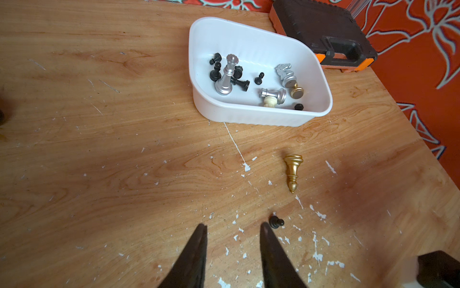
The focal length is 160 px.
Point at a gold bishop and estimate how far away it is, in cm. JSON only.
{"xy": [293, 172], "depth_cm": 26.1}
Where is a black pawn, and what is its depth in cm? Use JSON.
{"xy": [276, 221], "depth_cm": 22.5}
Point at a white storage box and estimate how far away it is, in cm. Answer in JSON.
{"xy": [261, 117], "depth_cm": 25.0}
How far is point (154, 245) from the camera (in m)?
0.18
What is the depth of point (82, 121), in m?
0.21
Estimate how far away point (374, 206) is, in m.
0.31
